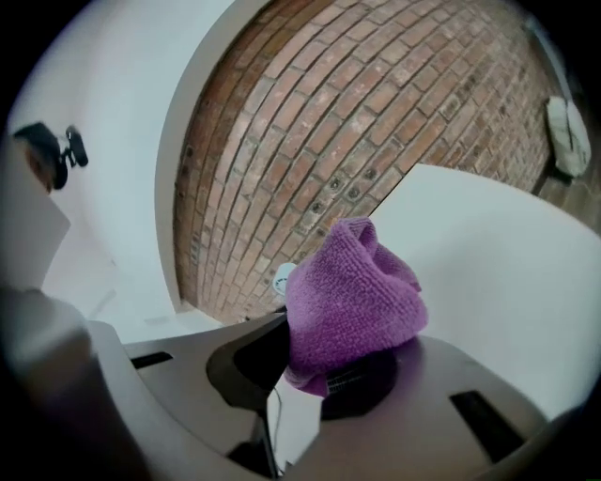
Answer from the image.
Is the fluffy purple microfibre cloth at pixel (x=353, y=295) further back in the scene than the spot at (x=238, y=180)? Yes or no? no
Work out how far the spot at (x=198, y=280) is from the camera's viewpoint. roughly 79.0cm
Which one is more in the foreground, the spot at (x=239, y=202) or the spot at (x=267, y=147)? the spot at (x=267, y=147)
